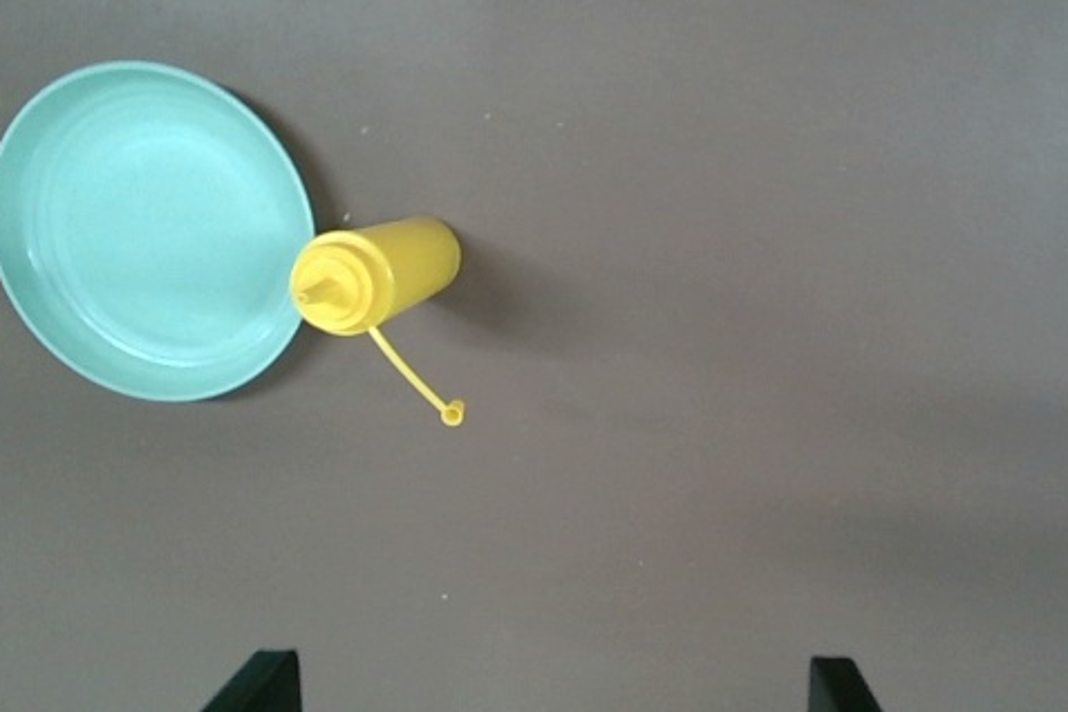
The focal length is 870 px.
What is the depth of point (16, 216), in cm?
51.7
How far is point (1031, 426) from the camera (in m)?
0.533
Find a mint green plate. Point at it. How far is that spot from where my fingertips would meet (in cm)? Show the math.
Where the fingertips would meet: at (562, 675), depth ≈ 16.4 cm
Mint green plate: at (148, 211), depth ≈ 52.4 cm
Ahead = object depth − fingertip depth = 52.4 − 16.4 = 36.0 cm
Right of the fingertips ≈ -27.6 cm
Down from the fingertips ≈ -15.0 cm
Total distance = √(ahead² + right² + down²) = √(36.0² + (-27.6)² + (-15.0)²) = 47.8 cm
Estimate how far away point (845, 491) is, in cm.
54.8
